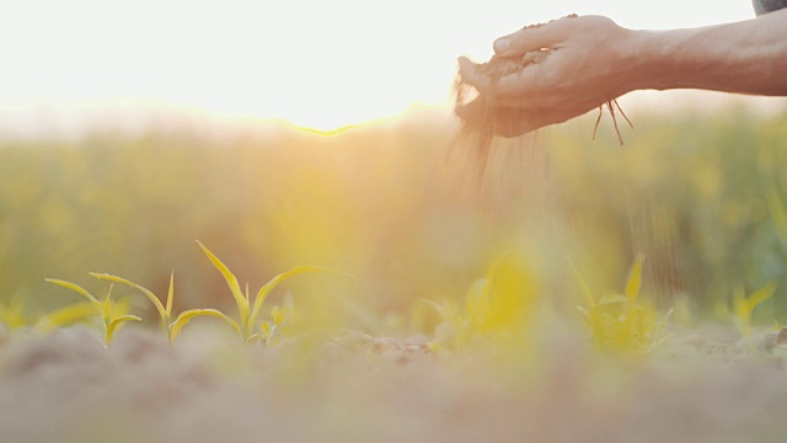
What's the distance from my viewpoint to the seedling leaf at pixel (273, 286)?
[1] 1103 millimetres
[2] 333 millimetres
[3] 606 millimetres
[1] 1103 millimetres

